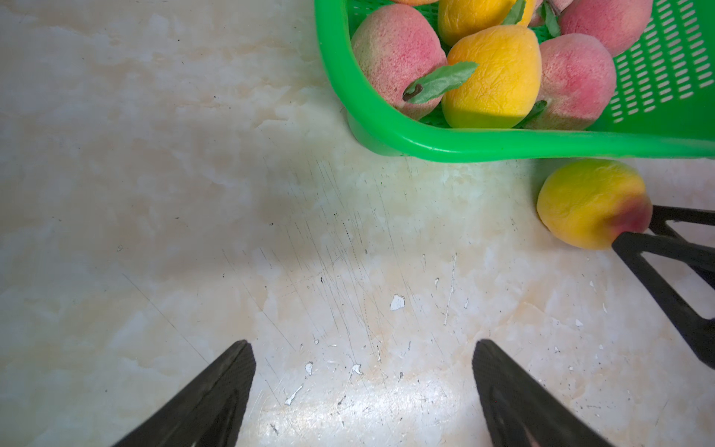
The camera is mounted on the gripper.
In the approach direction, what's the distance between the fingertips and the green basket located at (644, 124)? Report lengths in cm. 21.3 centimetres
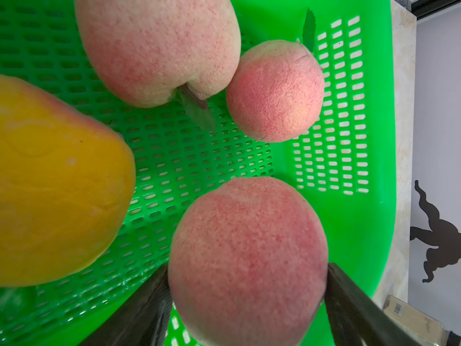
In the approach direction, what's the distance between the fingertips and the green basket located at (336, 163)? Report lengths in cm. 10.1 centimetres
